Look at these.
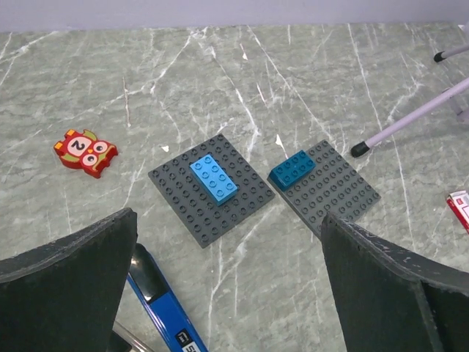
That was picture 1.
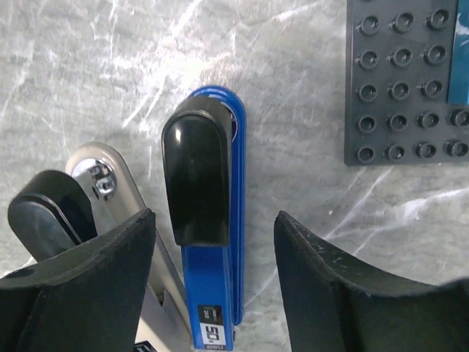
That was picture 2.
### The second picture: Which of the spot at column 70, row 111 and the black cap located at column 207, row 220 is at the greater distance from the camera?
spot at column 70, row 111

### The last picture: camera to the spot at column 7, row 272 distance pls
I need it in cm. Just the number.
22.0

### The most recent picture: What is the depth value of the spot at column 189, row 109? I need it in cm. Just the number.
12.4

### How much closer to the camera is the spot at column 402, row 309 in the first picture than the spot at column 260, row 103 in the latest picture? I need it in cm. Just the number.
10.6

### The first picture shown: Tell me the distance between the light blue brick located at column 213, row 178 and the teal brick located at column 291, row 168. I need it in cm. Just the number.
11.5

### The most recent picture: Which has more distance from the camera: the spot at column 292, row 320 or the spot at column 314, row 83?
spot at column 314, row 83

